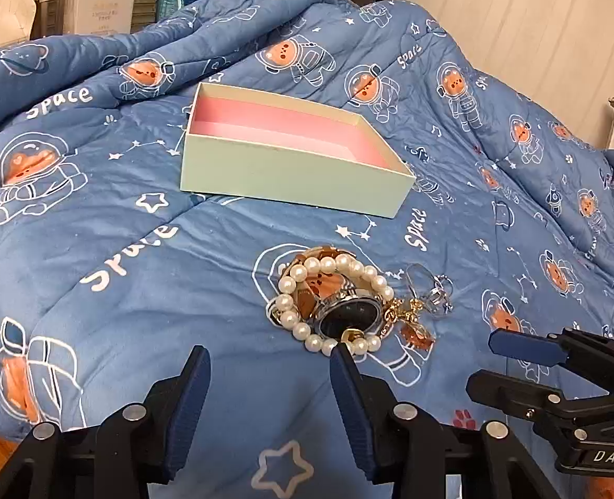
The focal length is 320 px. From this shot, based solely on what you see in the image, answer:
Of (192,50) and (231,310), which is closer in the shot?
(231,310)

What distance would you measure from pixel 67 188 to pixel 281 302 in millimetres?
173

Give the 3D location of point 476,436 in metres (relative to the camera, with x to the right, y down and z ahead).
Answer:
(0.049, 0.050, 0.069)

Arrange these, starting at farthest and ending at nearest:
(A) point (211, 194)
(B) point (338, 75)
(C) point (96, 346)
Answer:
(B) point (338, 75) → (A) point (211, 194) → (C) point (96, 346)

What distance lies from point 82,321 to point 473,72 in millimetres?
766

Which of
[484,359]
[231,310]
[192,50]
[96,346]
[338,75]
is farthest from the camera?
[338,75]

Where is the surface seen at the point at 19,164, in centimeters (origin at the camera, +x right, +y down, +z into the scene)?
(-22.3, -7.3, 17.0)

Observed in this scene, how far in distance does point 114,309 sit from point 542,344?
0.841 feet

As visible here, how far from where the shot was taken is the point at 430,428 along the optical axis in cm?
6.8

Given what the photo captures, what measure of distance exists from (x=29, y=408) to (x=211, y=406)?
0.380 feet

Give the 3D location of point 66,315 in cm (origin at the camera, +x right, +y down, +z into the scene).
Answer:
(-12.0, 3.2, 12.5)

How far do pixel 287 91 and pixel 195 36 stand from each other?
158 mm

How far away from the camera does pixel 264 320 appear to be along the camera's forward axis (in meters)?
0.17

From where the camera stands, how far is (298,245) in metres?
0.23

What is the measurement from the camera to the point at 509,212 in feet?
1.37

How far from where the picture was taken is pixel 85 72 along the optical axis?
253mm

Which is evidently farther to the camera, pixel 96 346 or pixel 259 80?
pixel 259 80

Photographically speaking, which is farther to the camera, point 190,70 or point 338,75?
point 338,75

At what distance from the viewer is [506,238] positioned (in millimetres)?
385

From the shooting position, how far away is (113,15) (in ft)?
1.31

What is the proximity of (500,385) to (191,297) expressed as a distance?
0.17m

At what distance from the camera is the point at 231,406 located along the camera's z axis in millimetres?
127

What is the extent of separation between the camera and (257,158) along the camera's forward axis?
22.9cm
